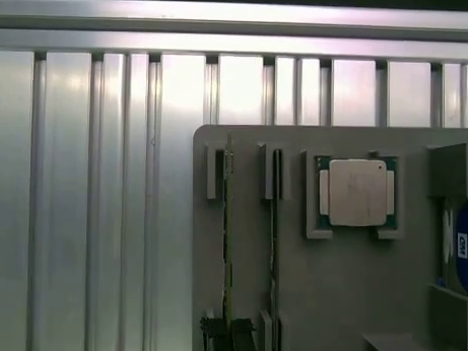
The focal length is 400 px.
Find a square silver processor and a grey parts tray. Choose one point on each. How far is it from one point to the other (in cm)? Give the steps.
Square silver processor: at (356, 202), depth ≈ 25.7 cm
Grey parts tray: at (352, 283), depth ≈ 26.9 cm
Difference across the image ≈ 5.5 cm
Depth difference = 26.9 - 25.7 = 1.2 cm
Straight-line distance = sqrt(difference across the image^2 + depth difference^2) = sqrt(5.5^2 + 1.2^2) = 5.6 cm
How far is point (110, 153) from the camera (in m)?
0.276
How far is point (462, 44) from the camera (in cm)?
28.4
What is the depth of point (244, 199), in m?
0.268
